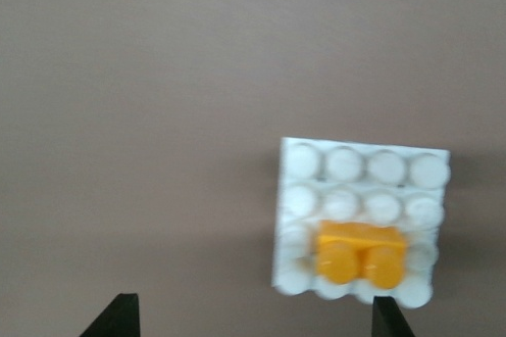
how much to nudge the hand left or right for the yellow block right: 60 millimetres
What's the along-axis gap between the gripper tips and the yellow block? 114 millimetres
